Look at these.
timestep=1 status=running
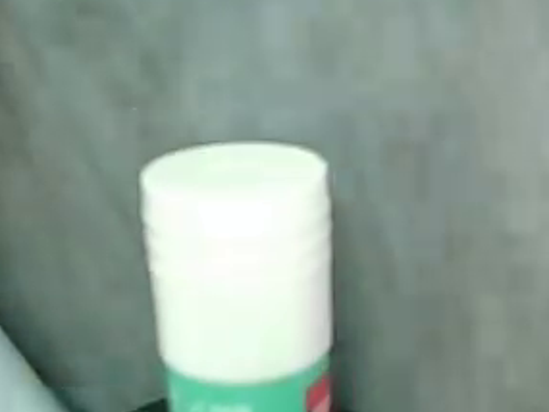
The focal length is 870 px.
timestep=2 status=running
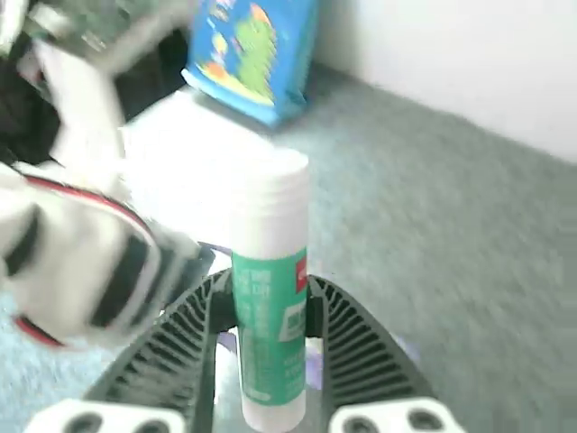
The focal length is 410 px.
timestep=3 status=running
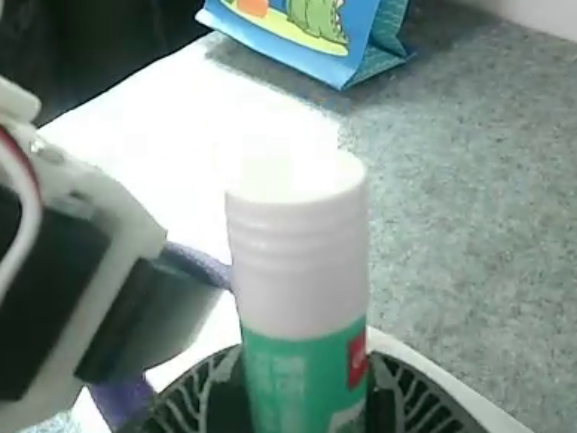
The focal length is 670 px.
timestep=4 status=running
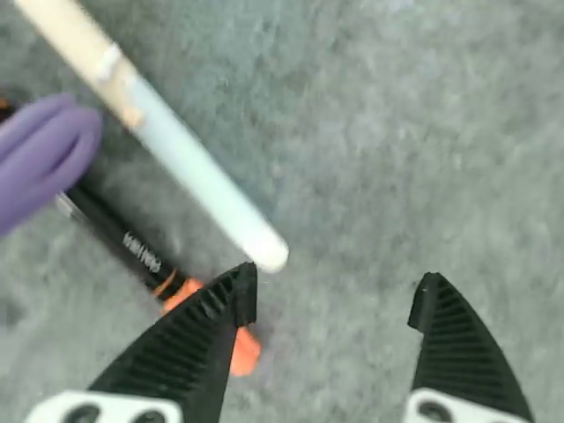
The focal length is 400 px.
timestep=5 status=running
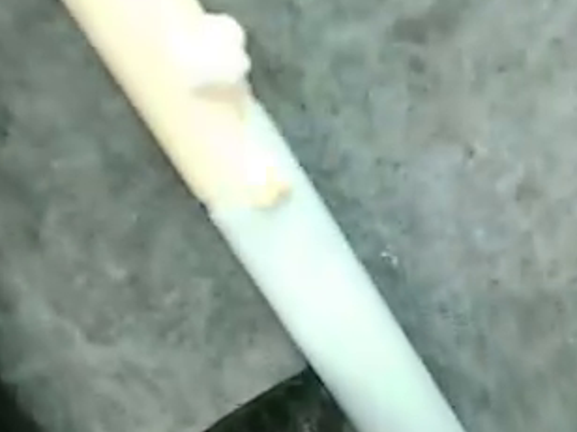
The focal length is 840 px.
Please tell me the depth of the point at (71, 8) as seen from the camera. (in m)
0.098
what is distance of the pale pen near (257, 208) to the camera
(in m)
0.101
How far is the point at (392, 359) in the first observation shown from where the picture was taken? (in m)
0.112
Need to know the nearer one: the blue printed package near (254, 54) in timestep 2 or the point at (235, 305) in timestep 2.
point at (235, 305) in timestep 2
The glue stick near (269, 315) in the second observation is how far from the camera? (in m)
0.115
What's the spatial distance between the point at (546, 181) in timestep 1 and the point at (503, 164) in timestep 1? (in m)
0.005
